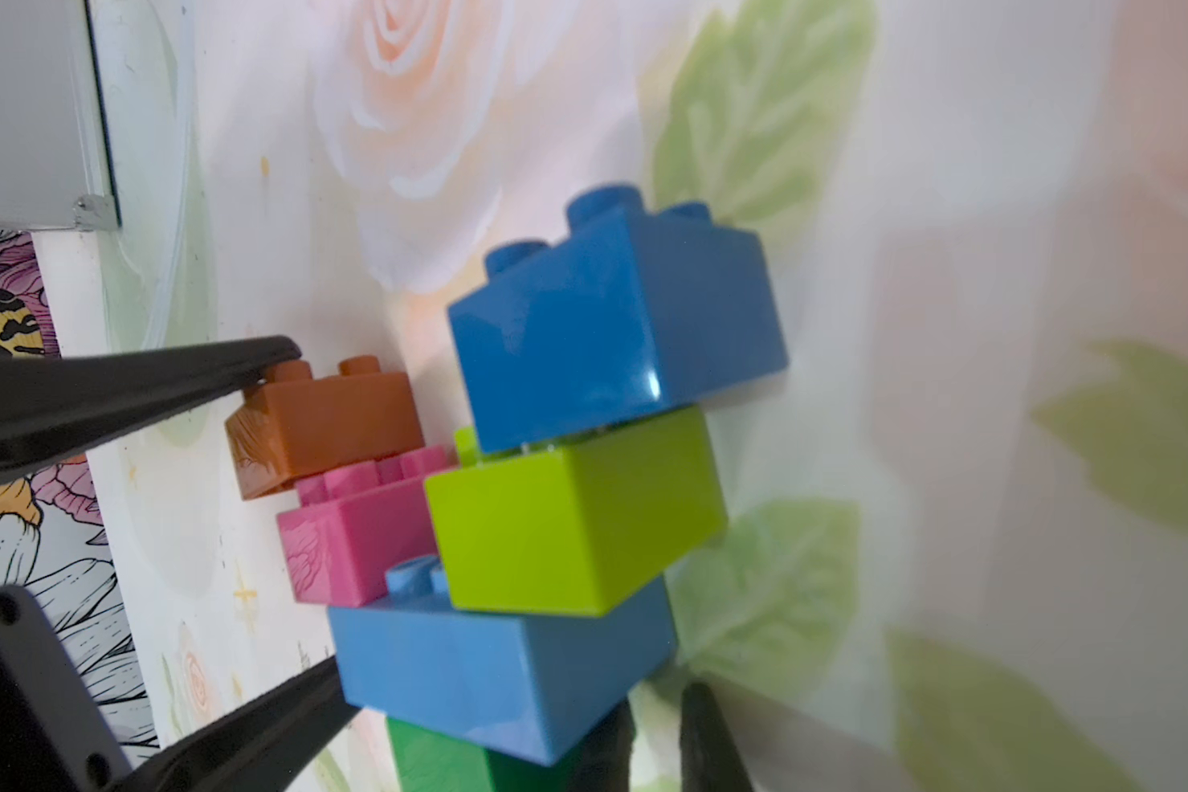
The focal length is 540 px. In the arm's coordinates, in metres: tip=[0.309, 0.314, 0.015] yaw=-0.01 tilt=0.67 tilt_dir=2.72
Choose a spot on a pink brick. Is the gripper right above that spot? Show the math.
Pink brick: pixel (360, 524)
Going straight down, the gripper lands at: (682, 678)
Error right in the image ~ -0.063 m
Error up in the image ~ 0.021 m
Image right, in the arm's axes = (cos(yaw), sin(yaw)) = (cos(-0.01), sin(-0.01)) = (1.000, -0.010)
Image up, in the arm's axes = (-sin(yaw), cos(yaw)) = (0.010, 1.000)
Move = error right * image right + error up * image up = -0.063 * (1.000, -0.010) + 0.021 * (0.010, 1.000) = (-0.063, 0.022) m
Goal = tip + move = (0.309, 0.314) + (-0.063, 0.022) = (0.246, 0.336) m
Distance to move = sqrt((-0.063)**2 + 0.022**2) = 0.067 m
Lined up (within 0.02 m)? 0.067 >= 0.02, so no
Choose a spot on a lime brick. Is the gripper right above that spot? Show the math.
Lime brick: pixel (564, 524)
Going straight down, the gripper lands at: (682, 678)
Error right in the image ~ -0.003 m
Error up in the image ~ 0.037 m
Image right, in the arm's axes = (cos(yaw), sin(yaw)) = (cos(-0.01), sin(-0.01)) = (1.000, -0.010)
Image up, in the arm's axes = (-sin(yaw), cos(yaw)) = (0.010, 1.000)
Move = error right * image right + error up * image up = -0.003 * (1.000, -0.010) + 0.037 * (0.010, 1.000) = (-0.003, 0.037) m
Goal = tip + move = (0.309, 0.314) + (-0.003, 0.037) = (0.306, 0.351) m
Distance to move = sqrt((-0.003)**2 + 0.037**2) = 0.037 m
Lined up (within 0.02 m)? 0.037 >= 0.02, so no
